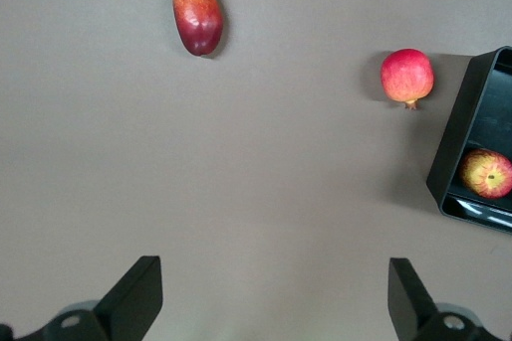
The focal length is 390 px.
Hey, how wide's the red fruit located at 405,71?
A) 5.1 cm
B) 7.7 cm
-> B) 7.7 cm
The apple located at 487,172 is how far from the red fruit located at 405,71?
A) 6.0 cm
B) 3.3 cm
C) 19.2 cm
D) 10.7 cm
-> C) 19.2 cm
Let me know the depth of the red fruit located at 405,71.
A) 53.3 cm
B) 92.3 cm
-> A) 53.3 cm
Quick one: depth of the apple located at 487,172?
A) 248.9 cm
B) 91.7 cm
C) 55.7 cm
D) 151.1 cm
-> C) 55.7 cm
